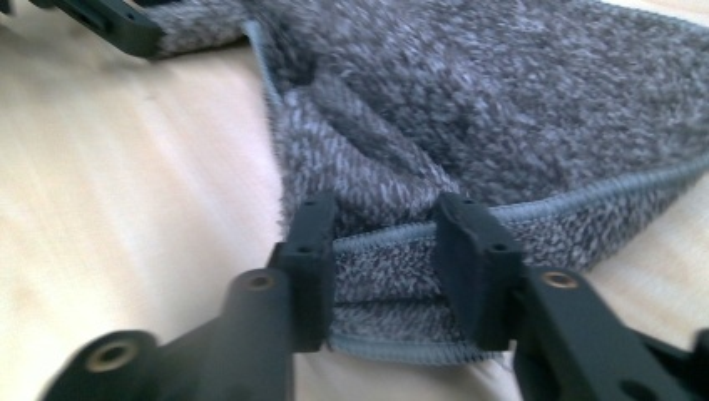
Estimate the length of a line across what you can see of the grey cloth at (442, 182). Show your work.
Real span ≈ 12.2 cm
Edge pixels: (283, 182), (694, 182)
Apparent span = 694 − 283 = 411 px
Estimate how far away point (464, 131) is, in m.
0.132
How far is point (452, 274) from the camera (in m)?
0.084
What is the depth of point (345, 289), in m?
0.094
